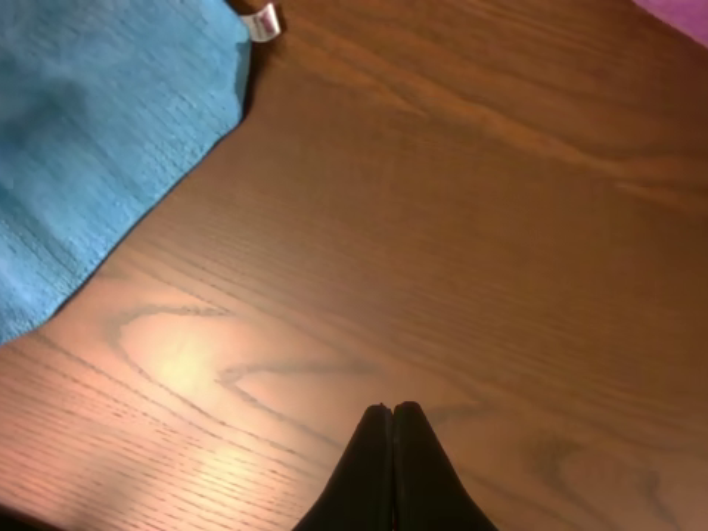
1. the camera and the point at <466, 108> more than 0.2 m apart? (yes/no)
Yes
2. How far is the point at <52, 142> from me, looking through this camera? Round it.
0.36 m
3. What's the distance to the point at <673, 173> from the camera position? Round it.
0.31 m
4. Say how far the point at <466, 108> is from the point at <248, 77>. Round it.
0.16 m
